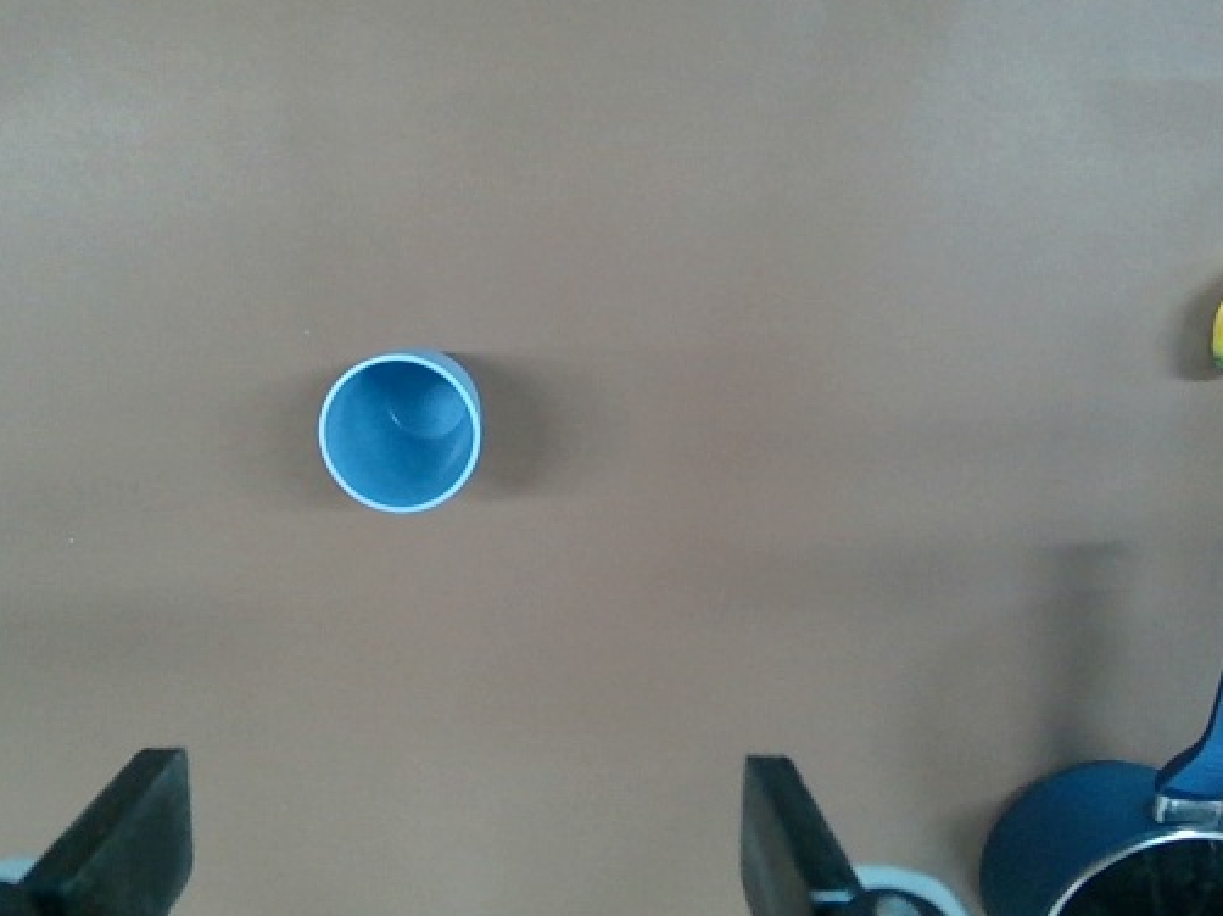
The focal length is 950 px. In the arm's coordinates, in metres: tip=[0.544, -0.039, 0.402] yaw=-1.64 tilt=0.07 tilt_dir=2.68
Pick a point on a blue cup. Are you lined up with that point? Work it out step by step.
Blue cup: at (403, 412)
Spot straight below the gripper: (529, 413)
Error right in the image ≈ -0.074 m
Error up in the image ≈ 0.003 m
Image right, in the arm's axes = (cos(yaw), sin(yaw)) = (cos(-1.64), sin(-1.64)) = (-0.069, -0.998)
Image up, in the arm's axes = (-sin(yaw), cos(yaw)) = (0.998, -0.069)
Move = error right × image right + error up × image up = -0.074 × (-0.069, -0.998) + 0.003 × (0.998, -0.069) = (0.008, 0.074) m
Goal = tip + move = (0.544, -0.039) + (0.008, 0.074) = (0.552, 0.035) m
Distance to move = √(0.008² + 0.074²) = 0.074 m
Lined up (within 0.02 m)? 0.074 ≥ 0.02, so no
